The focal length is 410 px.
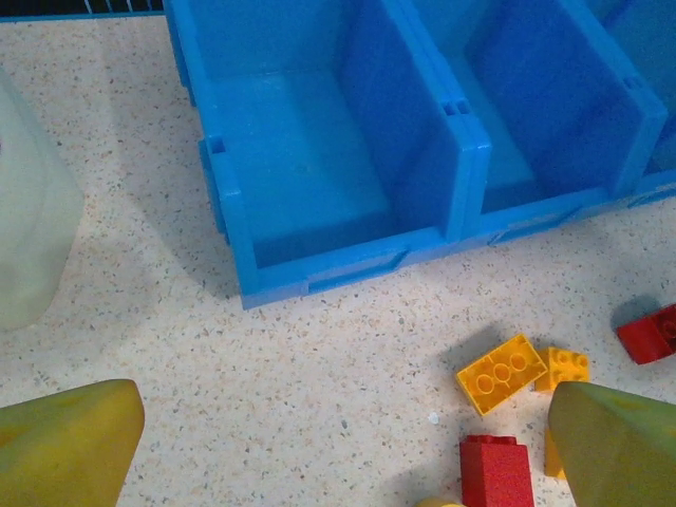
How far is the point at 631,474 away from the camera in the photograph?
6.9 cm

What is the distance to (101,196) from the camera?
0.312 metres

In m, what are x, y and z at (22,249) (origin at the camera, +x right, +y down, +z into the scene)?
(-0.181, -0.002, 0.233)

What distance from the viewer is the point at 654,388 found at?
0.324 meters

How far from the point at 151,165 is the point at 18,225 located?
0.121 metres

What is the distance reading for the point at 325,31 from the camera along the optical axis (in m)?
0.348

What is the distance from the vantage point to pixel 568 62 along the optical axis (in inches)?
13.02

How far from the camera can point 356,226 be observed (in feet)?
1.101

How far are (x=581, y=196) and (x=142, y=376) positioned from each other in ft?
1.131

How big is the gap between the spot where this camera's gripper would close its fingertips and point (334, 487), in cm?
20.1

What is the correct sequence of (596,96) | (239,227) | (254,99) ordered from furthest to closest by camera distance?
(254,99), (596,96), (239,227)

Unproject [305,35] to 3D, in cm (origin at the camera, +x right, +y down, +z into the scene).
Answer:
(-2.7, -18.5, 34.7)

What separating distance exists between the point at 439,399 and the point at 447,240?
114mm

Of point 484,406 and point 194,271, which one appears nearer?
point 484,406

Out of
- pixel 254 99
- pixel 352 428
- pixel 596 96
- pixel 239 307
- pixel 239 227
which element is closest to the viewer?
pixel 239 227

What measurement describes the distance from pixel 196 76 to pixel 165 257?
13.3 cm

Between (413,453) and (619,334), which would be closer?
(413,453)

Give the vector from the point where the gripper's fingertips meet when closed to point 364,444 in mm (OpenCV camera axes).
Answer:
(17, 93, 179)

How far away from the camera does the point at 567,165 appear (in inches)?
13.94

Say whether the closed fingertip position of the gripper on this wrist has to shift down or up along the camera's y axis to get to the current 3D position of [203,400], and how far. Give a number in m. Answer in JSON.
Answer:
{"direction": "down", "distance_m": 0.062}

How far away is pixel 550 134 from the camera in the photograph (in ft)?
1.191

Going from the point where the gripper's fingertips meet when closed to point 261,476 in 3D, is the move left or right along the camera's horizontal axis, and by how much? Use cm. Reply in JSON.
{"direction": "left", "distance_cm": 4.9}

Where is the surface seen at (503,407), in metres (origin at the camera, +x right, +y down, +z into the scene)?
(0.121, 0.113, 0.298)

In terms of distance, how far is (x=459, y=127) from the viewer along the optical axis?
0.247 metres

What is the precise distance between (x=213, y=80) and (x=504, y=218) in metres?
0.267

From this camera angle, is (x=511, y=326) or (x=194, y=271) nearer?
(x=194, y=271)

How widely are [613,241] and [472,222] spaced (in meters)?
0.200
